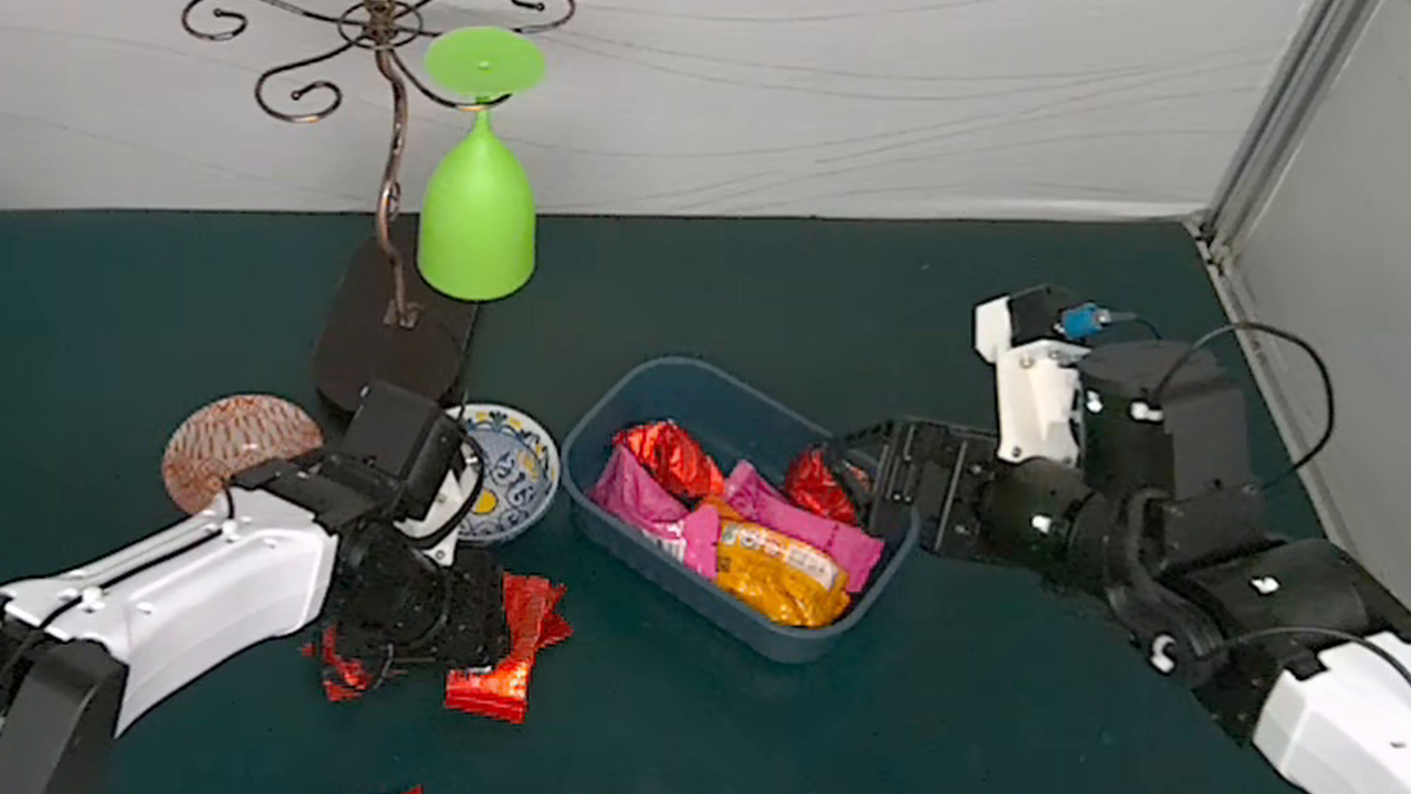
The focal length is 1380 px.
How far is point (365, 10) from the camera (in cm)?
92.3
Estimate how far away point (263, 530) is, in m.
0.645
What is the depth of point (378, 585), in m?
0.724
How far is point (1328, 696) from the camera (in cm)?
52.6
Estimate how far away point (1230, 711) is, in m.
0.569
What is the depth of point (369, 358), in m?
1.128
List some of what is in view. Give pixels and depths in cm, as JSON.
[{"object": "green plastic goblet", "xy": [476, 210], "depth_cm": 91.9}, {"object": "dark cup stand with rod", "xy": [395, 343], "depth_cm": 114.0}]
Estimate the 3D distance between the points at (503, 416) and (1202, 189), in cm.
69.1
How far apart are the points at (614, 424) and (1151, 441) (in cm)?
49.1
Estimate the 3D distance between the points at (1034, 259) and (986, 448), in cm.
57.3
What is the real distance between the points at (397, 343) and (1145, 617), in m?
0.674
